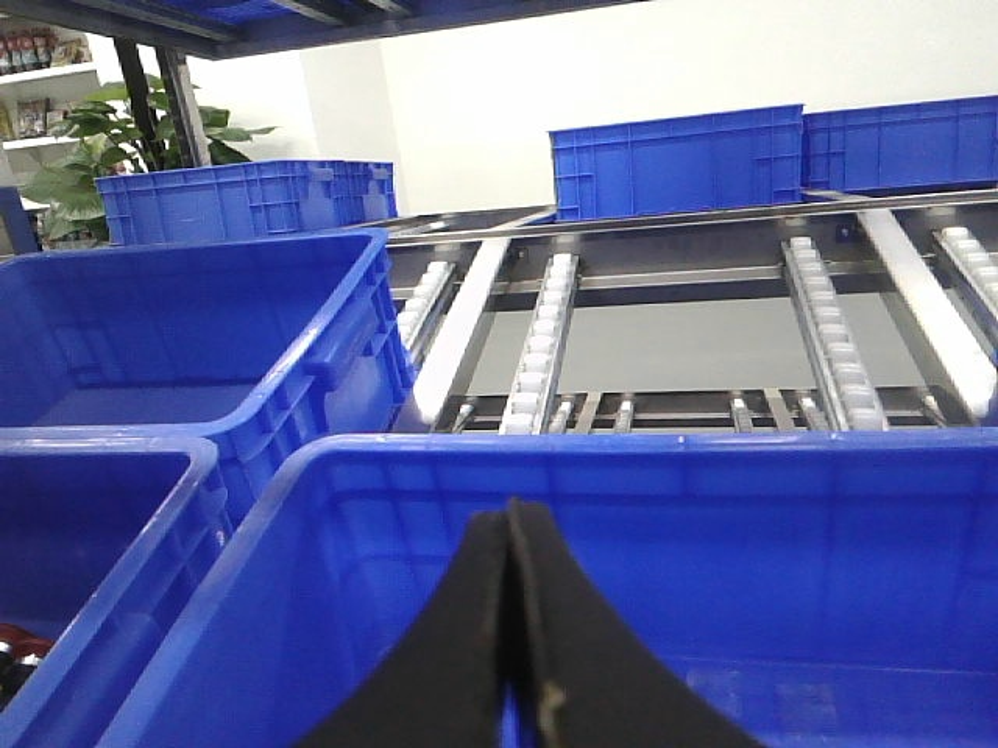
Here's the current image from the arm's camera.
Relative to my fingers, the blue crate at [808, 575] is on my right.
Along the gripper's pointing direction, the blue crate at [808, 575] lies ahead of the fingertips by 0.23 meters.
